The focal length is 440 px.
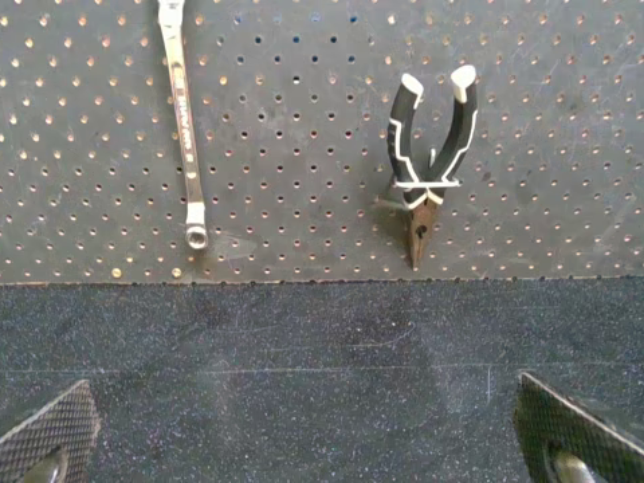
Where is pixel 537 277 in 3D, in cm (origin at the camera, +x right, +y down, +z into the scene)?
(19.1, 3.2, 40.0)

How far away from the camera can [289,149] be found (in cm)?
32.9

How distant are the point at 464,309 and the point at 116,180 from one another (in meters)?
0.30

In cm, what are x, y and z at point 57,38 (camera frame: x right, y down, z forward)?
(-17.9, -13.7, 28.1)

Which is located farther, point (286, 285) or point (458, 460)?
point (286, 285)

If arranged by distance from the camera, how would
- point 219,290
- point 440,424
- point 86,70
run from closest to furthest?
point 440,424 → point 86,70 → point 219,290

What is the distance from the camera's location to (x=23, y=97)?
29.5 cm

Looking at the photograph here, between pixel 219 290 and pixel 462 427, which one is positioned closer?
pixel 462 427

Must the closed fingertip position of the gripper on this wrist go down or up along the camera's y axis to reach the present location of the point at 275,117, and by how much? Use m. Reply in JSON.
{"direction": "up", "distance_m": 0.127}

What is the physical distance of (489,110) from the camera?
12.94 inches

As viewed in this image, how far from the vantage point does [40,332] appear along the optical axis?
1.045 ft

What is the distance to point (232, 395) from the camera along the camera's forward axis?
0.911 feet

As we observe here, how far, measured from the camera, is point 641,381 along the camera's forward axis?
303 millimetres

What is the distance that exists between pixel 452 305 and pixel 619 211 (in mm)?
160

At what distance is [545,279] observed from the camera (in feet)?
1.31

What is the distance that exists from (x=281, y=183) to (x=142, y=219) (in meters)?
0.12

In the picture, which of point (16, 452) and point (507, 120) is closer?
point (16, 452)

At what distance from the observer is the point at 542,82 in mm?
323

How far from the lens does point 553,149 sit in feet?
1.14

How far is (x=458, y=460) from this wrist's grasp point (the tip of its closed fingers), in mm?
191

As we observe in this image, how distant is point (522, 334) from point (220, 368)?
225mm

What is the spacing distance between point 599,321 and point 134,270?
380mm

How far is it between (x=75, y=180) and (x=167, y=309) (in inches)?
4.86

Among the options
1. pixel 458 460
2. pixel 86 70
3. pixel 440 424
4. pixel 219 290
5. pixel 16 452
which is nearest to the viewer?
pixel 16 452

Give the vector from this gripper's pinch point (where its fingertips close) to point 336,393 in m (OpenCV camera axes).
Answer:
(0.015, 0.063, 0.186)

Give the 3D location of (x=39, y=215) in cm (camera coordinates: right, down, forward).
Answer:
(-22.9, -2.1, 33.6)

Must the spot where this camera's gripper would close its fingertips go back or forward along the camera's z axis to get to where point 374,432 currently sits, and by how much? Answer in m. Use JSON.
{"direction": "forward", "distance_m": 0.163}
